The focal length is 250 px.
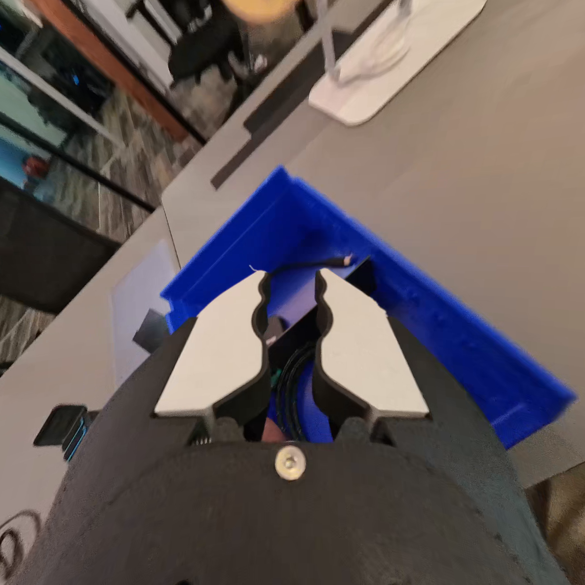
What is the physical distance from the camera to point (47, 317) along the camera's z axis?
105.67 inches

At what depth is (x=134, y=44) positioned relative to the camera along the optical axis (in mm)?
2700

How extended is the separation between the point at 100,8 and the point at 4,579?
13.526 feet

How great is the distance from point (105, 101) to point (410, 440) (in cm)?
690.3

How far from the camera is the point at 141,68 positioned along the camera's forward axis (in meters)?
3.01

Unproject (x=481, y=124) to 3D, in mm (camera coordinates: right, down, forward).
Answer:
(211, -188, 274)

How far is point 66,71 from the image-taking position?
4.21 m

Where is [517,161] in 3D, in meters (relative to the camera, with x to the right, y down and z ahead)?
(0.224, -0.131, 0.244)

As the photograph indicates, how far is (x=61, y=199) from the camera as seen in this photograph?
13.134 feet

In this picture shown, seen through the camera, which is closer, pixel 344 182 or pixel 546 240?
pixel 546 240

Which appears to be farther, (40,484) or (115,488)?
(40,484)

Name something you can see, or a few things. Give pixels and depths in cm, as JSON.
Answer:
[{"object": "blue bin", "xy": [443, 316], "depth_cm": 16.9}, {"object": "grey table", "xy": [443, 174], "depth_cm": 27.8}]

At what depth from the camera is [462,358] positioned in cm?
18.9

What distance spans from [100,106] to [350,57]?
6388 millimetres

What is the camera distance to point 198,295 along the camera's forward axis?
12.83 inches

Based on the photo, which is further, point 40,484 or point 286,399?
point 40,484

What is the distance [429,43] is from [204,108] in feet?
8.96

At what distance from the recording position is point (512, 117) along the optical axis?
0.851 feet
